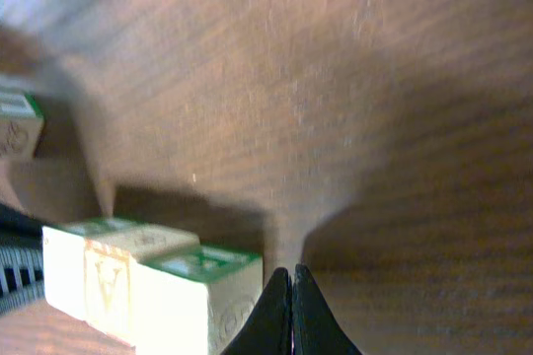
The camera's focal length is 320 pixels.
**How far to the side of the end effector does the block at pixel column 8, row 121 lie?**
My estimate is 5.9 inches to the left.

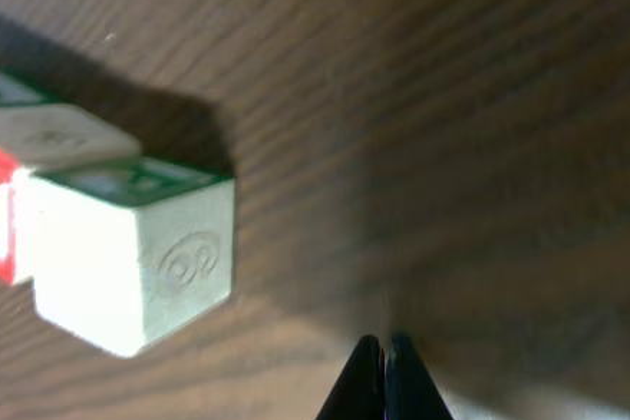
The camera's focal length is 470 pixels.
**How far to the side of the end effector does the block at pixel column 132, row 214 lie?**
My estimate is 1.7 inches to the left.

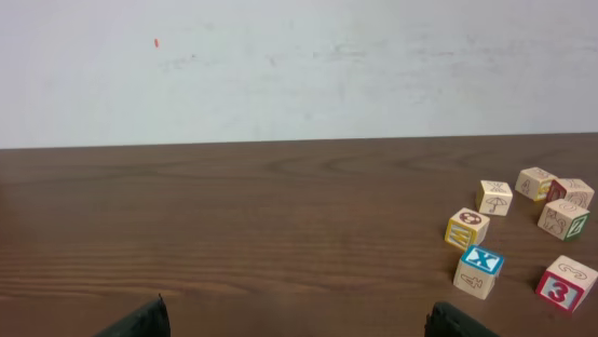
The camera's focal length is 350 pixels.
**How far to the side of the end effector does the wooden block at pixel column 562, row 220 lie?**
My estimate is 10.8 inches to the right.

